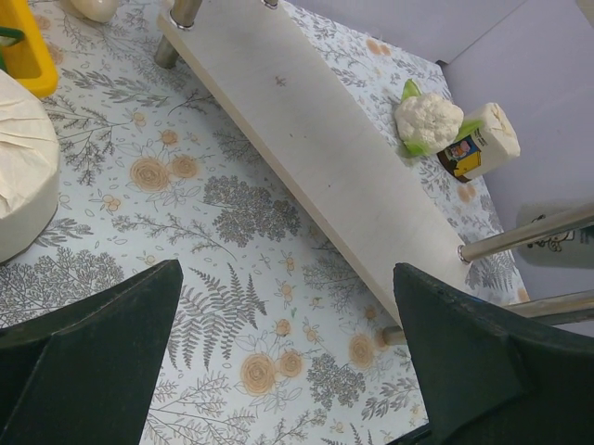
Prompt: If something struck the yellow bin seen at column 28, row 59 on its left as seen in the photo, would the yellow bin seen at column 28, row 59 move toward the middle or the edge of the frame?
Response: the middle

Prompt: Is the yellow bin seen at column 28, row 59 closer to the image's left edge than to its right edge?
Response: yes

